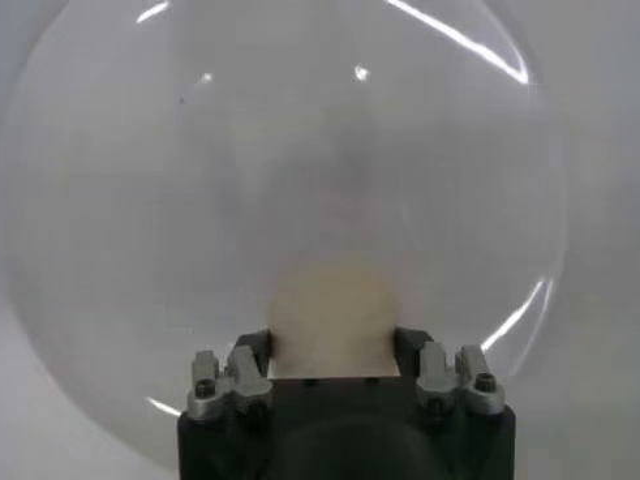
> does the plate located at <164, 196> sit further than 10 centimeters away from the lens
yes
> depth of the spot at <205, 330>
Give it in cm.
The spot at <205, 330> appears at a camera distance of 25.1 centimeters.
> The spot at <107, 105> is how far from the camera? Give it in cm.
Looking through the camera, the spot at <107, 105> is about 24.5 centimeters away.
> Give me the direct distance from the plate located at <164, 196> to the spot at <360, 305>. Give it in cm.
The straight-line distance between the plate located at <164, 196> and the spot at <360, 305> is 12.9 centimeters.
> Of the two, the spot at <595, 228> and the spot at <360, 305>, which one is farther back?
For the spot at <595, 228> versus the spot at <360, 305>, the deeper object is the spot at <595, 228>.
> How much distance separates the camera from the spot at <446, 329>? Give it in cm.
The spot at <446, 329> sits 25.9 centimeters from the camera.
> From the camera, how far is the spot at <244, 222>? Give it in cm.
The spot at <244, 222> appears at a camera distance of 25.6 centimeters.
